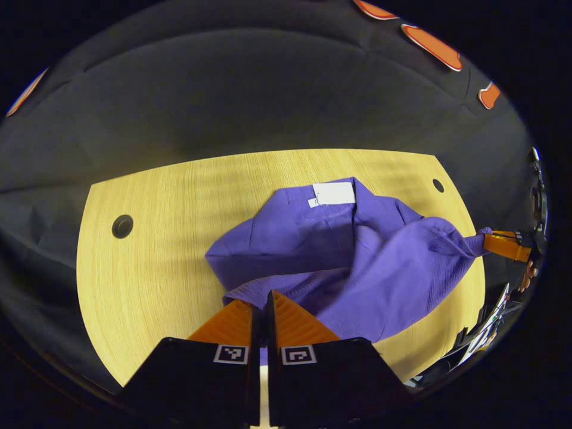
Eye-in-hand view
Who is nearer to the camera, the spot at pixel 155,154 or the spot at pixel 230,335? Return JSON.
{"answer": "spot at pixel 230,335"}
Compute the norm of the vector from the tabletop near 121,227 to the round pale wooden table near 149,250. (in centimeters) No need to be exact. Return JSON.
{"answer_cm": 11}
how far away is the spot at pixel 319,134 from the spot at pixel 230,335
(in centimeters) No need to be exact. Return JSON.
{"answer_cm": 42}
